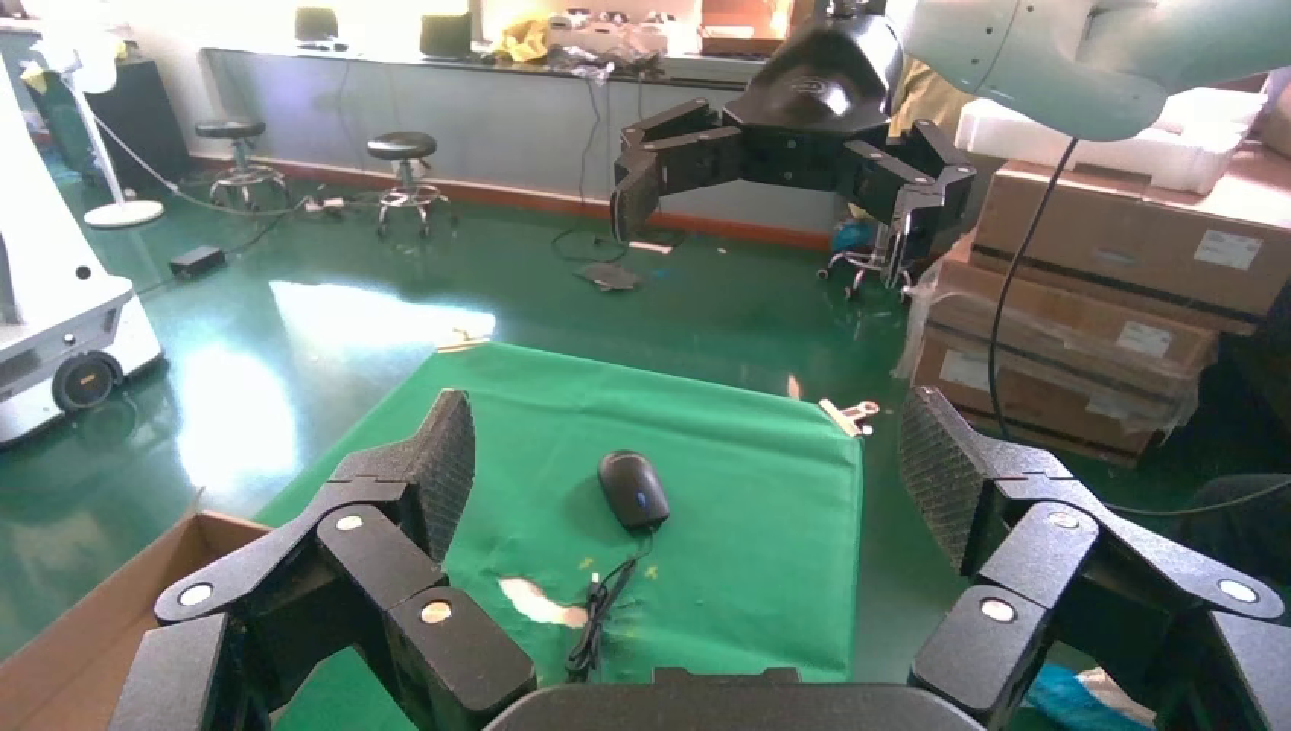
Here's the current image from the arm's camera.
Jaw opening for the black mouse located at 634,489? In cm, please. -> That'd be about 5.7 cm.
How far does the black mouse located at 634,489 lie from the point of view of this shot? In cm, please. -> The camera is 68.1 cm from the black mouse located at 634,489.
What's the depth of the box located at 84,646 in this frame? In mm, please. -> The box located at 84,646 sits about 512 mm away.
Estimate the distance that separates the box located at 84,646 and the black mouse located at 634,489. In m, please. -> Looks like 0.467 m.
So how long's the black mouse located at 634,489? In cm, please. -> Roughly 9.2 cm at its longest.
